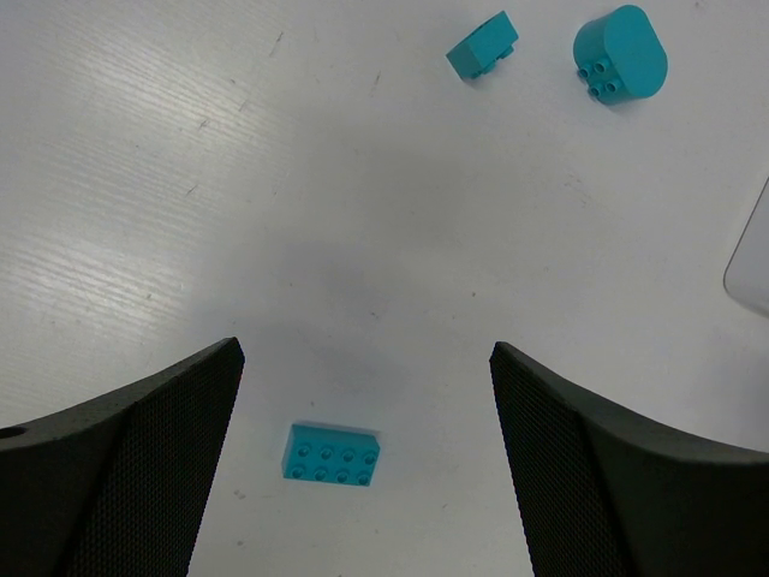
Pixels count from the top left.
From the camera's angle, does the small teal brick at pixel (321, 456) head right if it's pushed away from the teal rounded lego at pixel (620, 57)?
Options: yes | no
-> no
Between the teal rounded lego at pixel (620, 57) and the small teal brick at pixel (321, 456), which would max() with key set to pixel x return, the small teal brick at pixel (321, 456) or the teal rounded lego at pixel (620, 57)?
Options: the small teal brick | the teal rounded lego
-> the teal rounded lego
